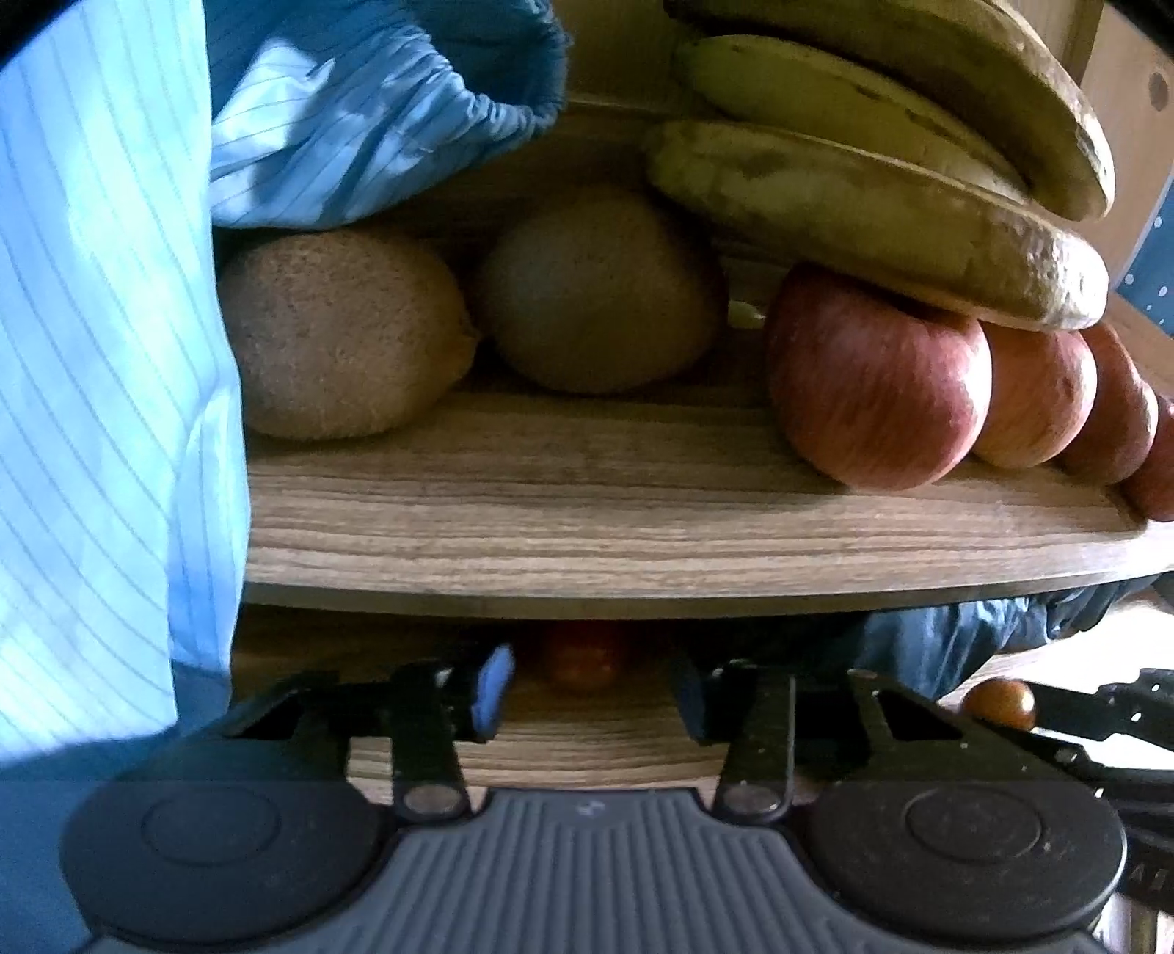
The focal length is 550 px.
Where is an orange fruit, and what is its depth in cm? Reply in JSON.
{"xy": [999, 703], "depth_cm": 15.4}
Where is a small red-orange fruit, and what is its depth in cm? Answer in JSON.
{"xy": [580, 657], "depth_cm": 15.2}
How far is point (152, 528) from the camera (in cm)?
6.1
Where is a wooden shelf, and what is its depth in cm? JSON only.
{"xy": [588, 507], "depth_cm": 12.1}
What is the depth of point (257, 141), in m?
0.07
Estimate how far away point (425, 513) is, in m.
0.11
